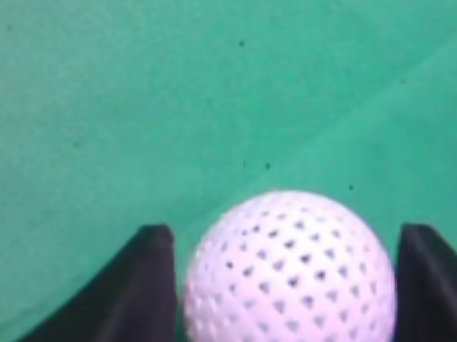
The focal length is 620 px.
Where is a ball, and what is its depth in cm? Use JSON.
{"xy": [292, 301], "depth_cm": 9.8}
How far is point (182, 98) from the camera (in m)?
0.14
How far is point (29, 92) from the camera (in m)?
0.14
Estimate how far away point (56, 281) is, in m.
0.14
